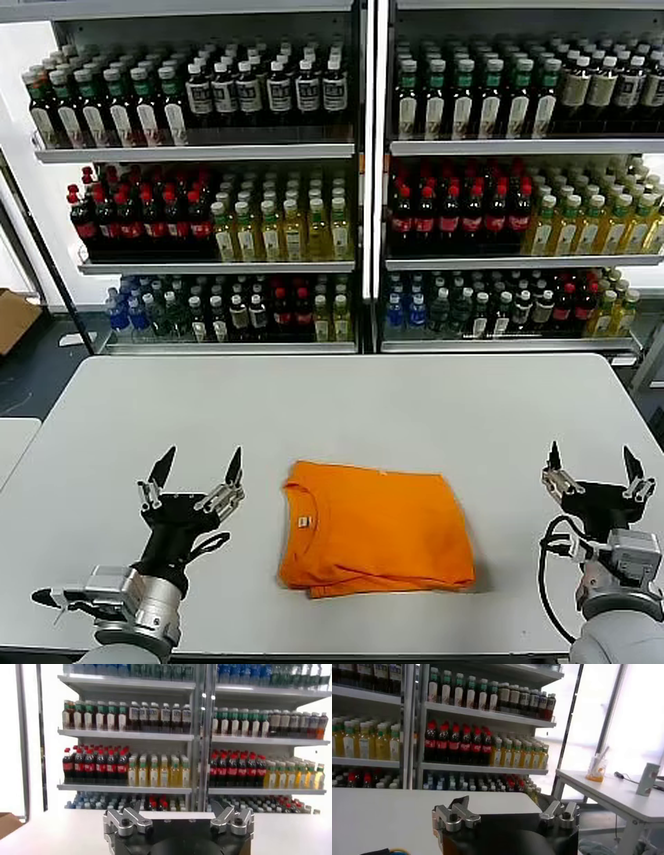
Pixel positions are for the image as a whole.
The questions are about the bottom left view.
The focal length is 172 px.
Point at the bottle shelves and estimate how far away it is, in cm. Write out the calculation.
Position in the image: (176, 737)
Endpoints: (57, 732), (193, 738)
Apparent span = sqrt((193 - 57)^2 + (738 - 732)^2) = 136 px
True span: about 88.1 cm
Depth = focal length * true span / apparent span = 172 * 88.1 / 136 = 111.4 cm
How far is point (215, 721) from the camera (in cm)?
115.4
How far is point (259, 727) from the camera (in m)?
1.187
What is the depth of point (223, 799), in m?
1.360
